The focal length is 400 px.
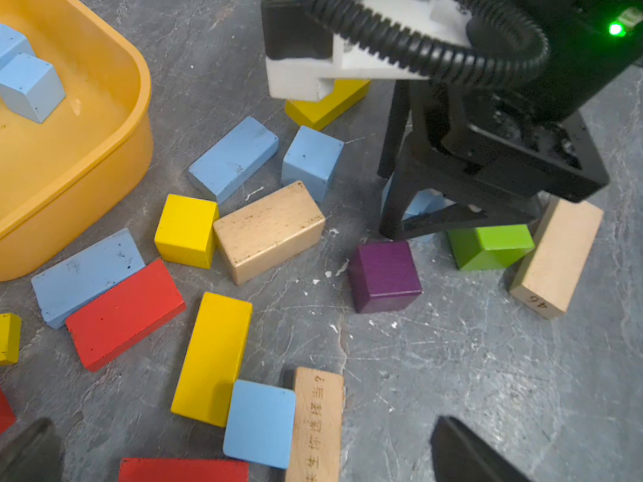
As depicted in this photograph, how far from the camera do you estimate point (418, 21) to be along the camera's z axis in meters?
0.16

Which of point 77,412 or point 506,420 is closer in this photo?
point 77,412

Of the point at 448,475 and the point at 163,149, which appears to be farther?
the point at 163,149

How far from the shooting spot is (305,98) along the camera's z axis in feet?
0.61

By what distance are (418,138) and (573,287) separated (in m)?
0.14

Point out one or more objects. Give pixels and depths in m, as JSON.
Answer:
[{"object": "yellow tub", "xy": [103, 161], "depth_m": 0.195}]

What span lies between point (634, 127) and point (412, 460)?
282mm

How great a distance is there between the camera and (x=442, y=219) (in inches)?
9.13

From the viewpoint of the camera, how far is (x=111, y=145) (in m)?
0.19

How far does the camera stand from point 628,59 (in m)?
0.16

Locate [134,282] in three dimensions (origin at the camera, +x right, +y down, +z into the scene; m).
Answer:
(-0.106, 0.022, 0.214)

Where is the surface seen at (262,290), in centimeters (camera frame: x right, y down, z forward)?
(-3.7, 2.7, 24.2)

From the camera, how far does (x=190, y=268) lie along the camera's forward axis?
0.24 meters

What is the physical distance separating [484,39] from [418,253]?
13.1cm

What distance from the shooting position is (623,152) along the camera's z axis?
0.33 metres

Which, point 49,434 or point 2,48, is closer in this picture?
point 49,434

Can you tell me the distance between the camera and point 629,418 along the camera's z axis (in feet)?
0.82

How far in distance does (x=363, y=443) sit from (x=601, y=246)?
19.2cm
